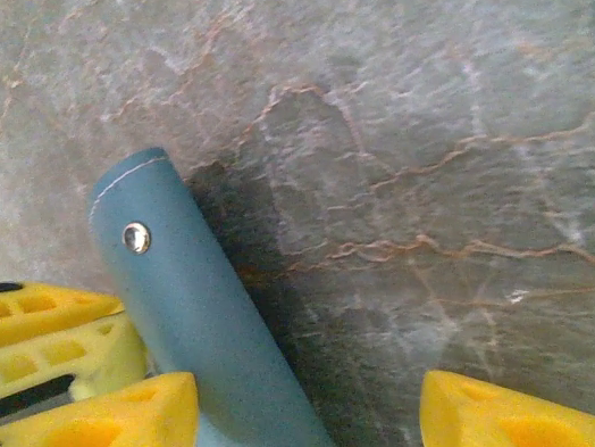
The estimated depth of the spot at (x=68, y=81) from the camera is 14.7 cm.
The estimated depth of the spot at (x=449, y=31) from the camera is 7.2 cm.
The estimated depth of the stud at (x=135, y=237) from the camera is 9.3 cm.
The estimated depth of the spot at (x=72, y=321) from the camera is 14.6 cm.
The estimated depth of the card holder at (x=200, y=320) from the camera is 9.2 cm.
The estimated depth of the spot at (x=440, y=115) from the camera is 7.7 cm.
